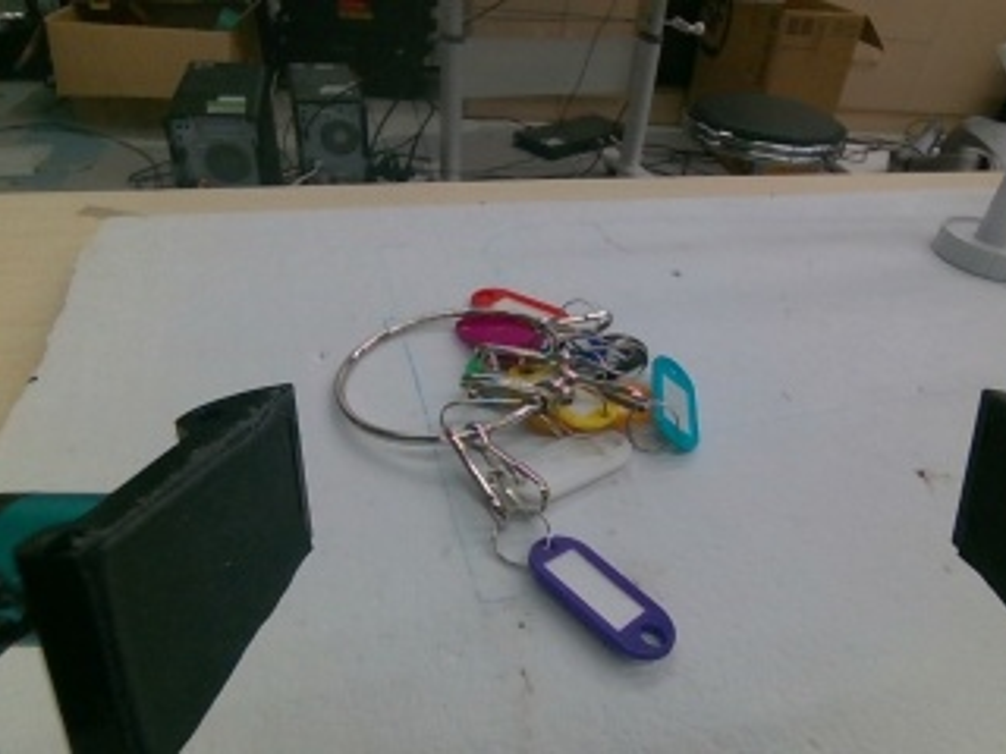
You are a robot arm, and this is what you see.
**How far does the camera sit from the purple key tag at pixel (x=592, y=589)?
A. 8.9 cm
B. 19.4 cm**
B

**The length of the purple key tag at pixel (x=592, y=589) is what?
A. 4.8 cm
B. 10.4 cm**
A

